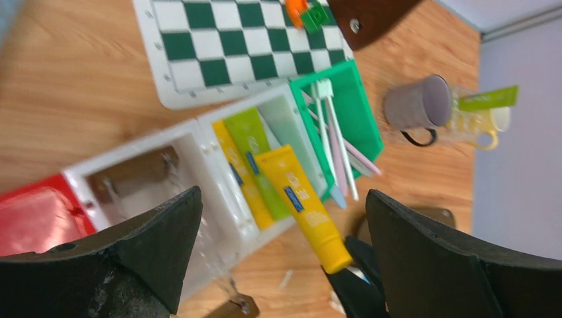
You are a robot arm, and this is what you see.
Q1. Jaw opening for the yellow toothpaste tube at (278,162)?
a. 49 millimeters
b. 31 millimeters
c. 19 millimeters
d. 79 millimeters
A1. b. 31 millimeters

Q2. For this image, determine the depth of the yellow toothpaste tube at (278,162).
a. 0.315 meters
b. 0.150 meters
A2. a. 0.315 meters

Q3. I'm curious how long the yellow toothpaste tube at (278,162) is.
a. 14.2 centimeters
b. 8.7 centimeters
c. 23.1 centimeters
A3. a. 14.2 centimeters

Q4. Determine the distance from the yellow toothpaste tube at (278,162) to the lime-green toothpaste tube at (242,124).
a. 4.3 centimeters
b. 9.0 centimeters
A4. b. 9.0 centimeters

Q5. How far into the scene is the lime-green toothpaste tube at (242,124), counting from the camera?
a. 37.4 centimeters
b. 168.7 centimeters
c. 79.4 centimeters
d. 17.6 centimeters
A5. a. 37.4 centimeters

